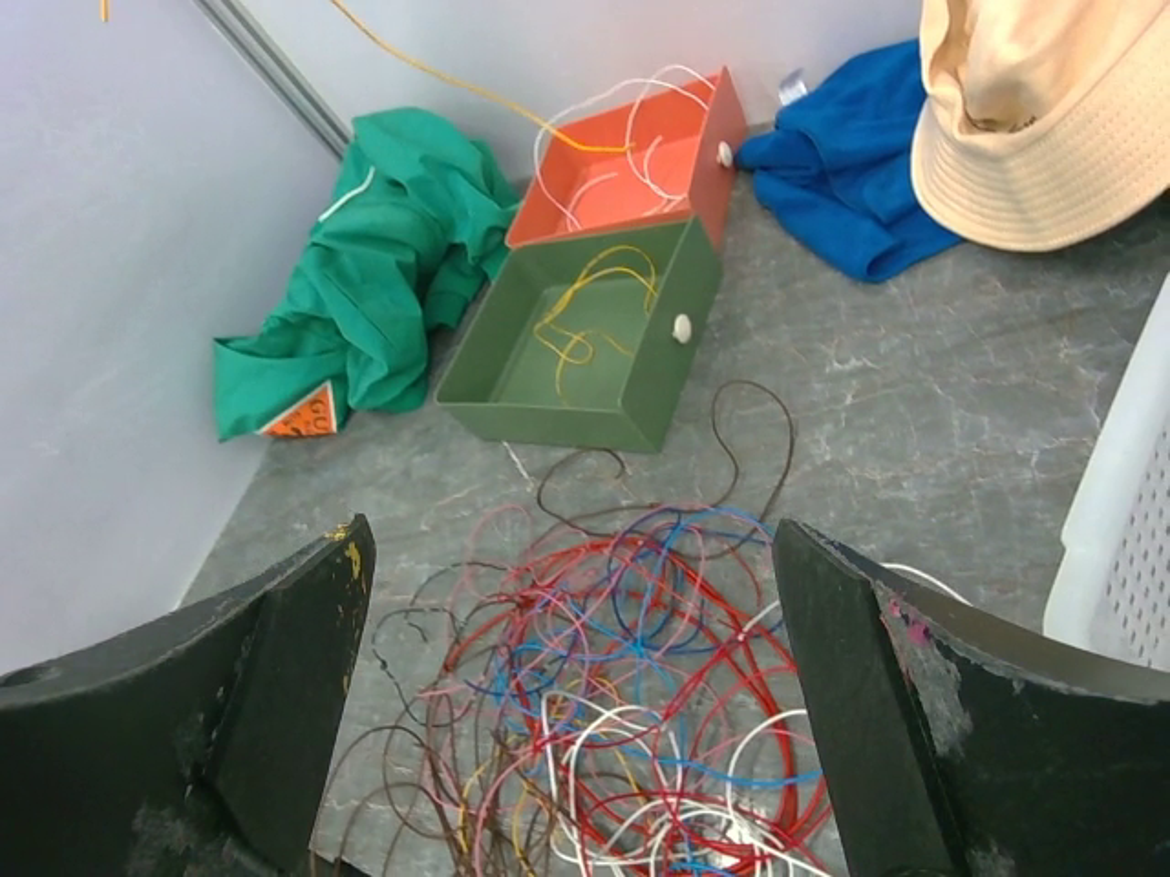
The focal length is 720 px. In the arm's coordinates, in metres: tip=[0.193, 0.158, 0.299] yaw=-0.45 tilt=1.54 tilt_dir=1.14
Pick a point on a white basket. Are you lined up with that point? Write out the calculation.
White basket: pixel (1106, 607)
Where the gripper would land if lowered vertically: (867, 800)
Gap right in the picture ≈ 0.117 m
Gap up in the picture ≈ 0.039 m
Picture right, in the arm's axes = (cos(yaw), sin(yaw)) = (cos(-0.45), sin(-0.45)) = (0.900, -0.435)
Picture up, in the arm's axes = (-sin(yaw), cos(yaw)) = (0.435, 0.900)
Move = gap right * picture right + gap up * picture up = 0.117 * (0.900, -0.435) + 0.039 * (0.435, 0.900) = (0.122, -0.016) m
Target = tip + move = (0.193, 0.158) + (0.122, -0.016) = (0.315, 0.142) m
Length of the move = sqrt(0.122^2 + (-0.016)^2) = 0.123 m
Lined up (within 0.02 m)? 0.123 >= 0.02, so no
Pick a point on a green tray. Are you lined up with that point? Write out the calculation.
Green tray: pixel (624, 388)
Where the gripper would land if lowered vertically: (867, 800)
Gap right in the picture ≈ -0.084 m
Gap up in the picture ≈ 0.255 m
Picture right, in the arm's axes = (cos(yaw), sin(yaw)) = (cos(-0.45), sin(-0.45)) = (0.900, -0.435)
Picture up, in the arm's axes = (-sin(yaw), cos(yaw)) = (0.435, 0.900)
Move = gap right * picture right + gap up * picture up = -0.084 * (0.900, -0.435) + 0.255 * (0.435, 0.900) = (0.035, 0.266) m
Target = tip + move = (0.193, 0.158) + (0.035, 0.266) = (0.228, 0.424) m
Length of the move = sqrt(0.035^2 + 0.266^2) = 0.268 m
Lined up (within 0.02 m)? 0.268 >= 0.02, so no
